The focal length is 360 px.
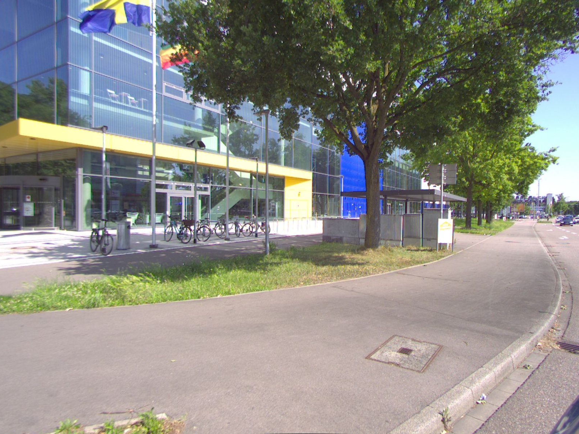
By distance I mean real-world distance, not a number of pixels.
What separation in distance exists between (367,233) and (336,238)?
17.2 ft

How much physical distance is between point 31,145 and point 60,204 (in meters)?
3.31

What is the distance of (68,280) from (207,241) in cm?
919

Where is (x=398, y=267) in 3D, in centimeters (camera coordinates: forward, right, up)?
(862, 265, -119)

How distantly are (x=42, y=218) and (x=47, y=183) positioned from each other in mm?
7433

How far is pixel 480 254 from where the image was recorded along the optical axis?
40.0ft

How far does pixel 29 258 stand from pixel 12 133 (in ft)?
31.5

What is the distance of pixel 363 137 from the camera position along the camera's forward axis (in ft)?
35.9

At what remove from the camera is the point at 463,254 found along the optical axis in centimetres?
1198

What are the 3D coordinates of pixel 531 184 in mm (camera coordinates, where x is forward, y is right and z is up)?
(47969, 33458, 4299)

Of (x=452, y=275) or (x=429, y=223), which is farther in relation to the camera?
(x=429, y=223)

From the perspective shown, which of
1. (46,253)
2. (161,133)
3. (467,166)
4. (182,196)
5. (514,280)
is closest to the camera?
(514,280)

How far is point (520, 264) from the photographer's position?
10.2 m

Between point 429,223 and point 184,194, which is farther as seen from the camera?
point 184,194

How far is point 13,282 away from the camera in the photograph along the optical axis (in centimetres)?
765

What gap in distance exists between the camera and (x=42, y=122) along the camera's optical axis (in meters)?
17.3

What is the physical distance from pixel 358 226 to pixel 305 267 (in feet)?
26.0

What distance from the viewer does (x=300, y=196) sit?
37.9 metres

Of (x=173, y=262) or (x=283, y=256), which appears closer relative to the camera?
(x=173, y=262)

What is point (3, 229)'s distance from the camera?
2040 centimetres

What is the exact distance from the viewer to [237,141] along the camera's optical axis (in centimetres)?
4520

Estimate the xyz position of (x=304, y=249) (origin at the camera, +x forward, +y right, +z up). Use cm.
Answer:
(1351, 58, -116)

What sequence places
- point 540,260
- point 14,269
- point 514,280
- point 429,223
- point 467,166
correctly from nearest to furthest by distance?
point 514,280 < point 14,269 < point 540,260 < point 429,223 < point 467,166
